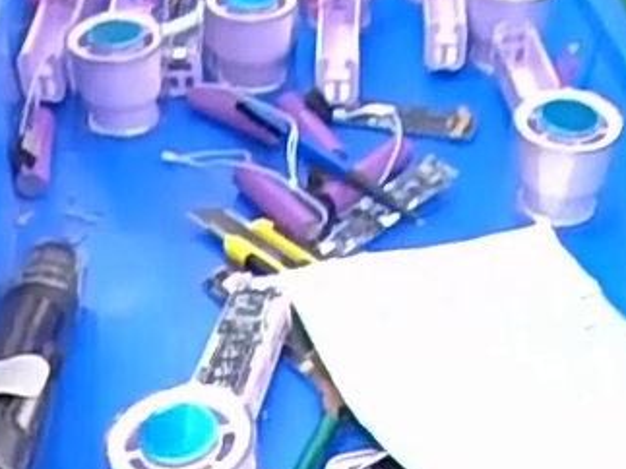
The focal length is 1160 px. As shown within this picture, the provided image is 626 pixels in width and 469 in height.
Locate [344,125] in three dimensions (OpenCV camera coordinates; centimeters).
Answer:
(1.9, -6.8, 72.3)

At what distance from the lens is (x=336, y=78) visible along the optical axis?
28.24 inches

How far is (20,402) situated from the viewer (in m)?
0.433

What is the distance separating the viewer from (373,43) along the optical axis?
0.802m

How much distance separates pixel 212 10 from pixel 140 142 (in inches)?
3.84

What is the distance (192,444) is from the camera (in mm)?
449

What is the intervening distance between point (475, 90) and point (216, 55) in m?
0.175

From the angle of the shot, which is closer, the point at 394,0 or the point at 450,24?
the point at 450,24

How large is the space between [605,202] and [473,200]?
0.235ft

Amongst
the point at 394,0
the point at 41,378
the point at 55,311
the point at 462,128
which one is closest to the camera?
the point at 41,378

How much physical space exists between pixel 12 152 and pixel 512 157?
28.1cm

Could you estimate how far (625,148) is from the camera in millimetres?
610

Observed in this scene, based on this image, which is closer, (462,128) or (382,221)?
(382,221)

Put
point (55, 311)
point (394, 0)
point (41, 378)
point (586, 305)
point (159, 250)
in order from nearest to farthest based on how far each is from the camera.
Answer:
1. point (41, 378)
2. point (55, 311)
3. point (586, 305)
4. point (159, 250)
5. point (394, 0)

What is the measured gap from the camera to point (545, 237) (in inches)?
25.08

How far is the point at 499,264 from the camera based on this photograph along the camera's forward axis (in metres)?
0.618

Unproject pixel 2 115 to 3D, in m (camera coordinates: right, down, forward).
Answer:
(-0.185, -0.071, 0.699)

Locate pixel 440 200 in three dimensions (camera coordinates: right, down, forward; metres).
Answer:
(0.072, -0.019, 0.654)

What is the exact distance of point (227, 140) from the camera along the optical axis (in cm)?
69.1

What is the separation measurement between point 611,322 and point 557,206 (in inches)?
3.39

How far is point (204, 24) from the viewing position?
2.334 ft

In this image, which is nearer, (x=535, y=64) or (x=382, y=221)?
(x=382, y=221)
